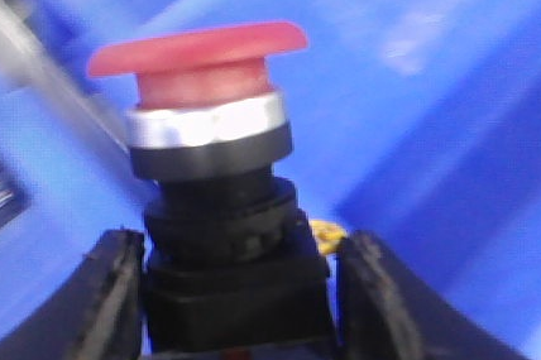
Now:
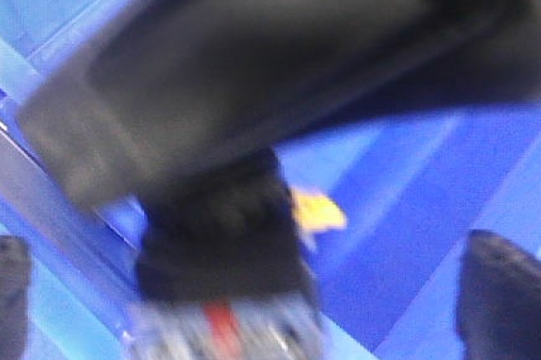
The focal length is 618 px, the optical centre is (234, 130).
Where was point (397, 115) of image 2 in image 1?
moved
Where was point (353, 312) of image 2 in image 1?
hidden
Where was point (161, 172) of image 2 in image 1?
moved
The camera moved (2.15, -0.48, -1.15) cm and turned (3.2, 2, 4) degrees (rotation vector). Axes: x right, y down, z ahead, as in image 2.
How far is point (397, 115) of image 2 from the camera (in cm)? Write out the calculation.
In image 1: it moved, so can't triangulate
Estimated depth ≈ 9.3 cm
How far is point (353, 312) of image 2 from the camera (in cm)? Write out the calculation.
In image 1: hidden, so can't triangulate
Estimated depth ≈ 37.3 cm
